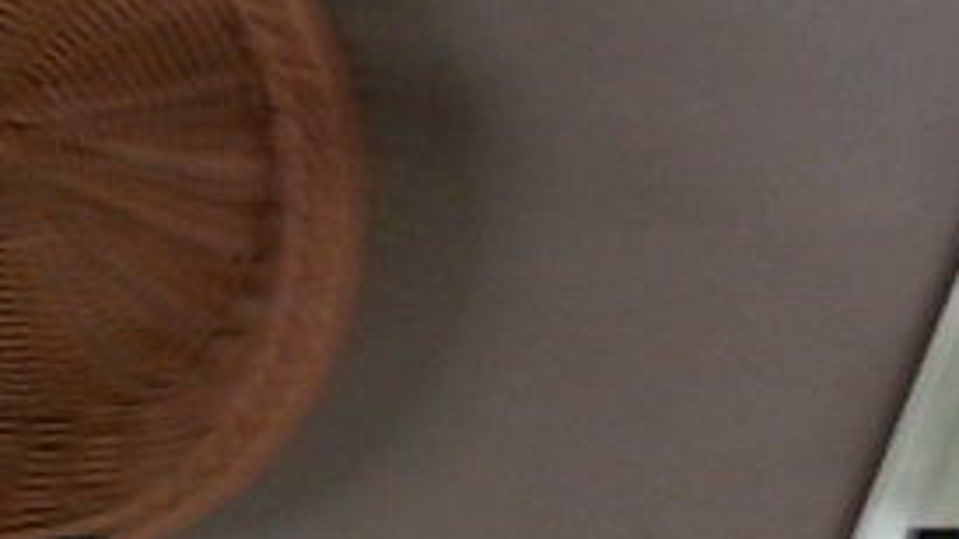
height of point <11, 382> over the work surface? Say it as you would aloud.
fifteen millimetres
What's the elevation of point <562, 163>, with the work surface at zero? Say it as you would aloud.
zero millimetres
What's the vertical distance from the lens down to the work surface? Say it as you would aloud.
four hundred fifty-three millimetres
